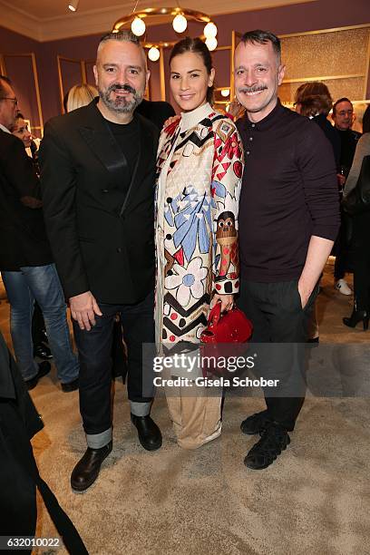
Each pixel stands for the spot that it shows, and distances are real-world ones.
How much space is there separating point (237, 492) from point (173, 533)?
0.33m

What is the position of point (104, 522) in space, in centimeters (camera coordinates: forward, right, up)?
(160, -32, -98)

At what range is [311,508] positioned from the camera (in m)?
1.64

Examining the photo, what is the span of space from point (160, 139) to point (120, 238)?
1.67ft

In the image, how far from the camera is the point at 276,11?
6.11 metres

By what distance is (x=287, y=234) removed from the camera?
1672 mm

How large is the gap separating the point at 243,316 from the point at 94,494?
1009 millimetres

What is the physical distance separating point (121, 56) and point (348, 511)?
2.03m

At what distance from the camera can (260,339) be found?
1.96 metres

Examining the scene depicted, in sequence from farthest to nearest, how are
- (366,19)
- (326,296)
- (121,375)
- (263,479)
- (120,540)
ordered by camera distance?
(366,19)
(326,296)
(121,375)
(263,479)
(120,540)

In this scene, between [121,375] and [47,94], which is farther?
[47,94]

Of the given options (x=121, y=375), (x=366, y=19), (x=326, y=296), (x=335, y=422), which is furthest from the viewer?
(x=366, y=19)

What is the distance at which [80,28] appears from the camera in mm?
7348

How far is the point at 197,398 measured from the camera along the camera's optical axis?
1.83m

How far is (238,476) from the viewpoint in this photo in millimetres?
1814

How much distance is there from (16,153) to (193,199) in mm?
1120

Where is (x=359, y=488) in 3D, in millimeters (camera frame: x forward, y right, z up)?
(1736, 759, -917)

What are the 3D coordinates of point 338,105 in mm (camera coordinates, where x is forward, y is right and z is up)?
(4117, 1585, 1772)

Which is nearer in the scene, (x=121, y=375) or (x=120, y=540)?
(x=120, y=540)

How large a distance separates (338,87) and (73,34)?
4.92 metres

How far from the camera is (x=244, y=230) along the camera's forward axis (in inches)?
68.7

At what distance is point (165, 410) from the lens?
7.72 feet

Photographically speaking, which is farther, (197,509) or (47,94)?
(47,94)
